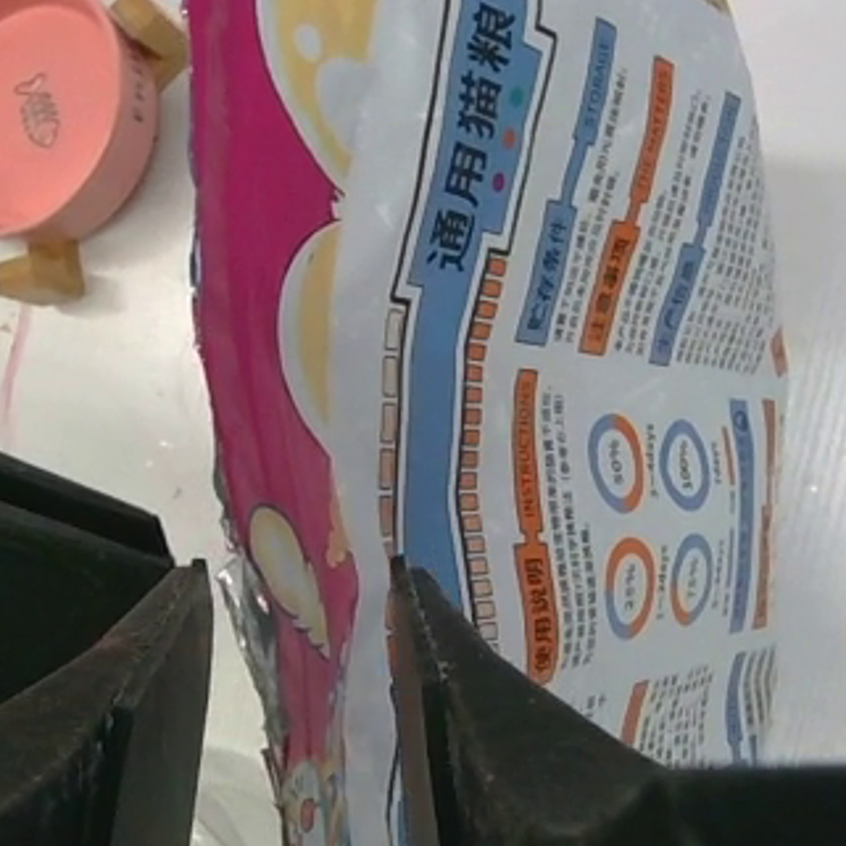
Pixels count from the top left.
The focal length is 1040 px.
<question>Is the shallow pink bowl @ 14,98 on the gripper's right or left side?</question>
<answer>Left.</answer>
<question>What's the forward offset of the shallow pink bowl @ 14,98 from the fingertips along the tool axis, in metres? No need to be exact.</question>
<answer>0.38 m.</answer>
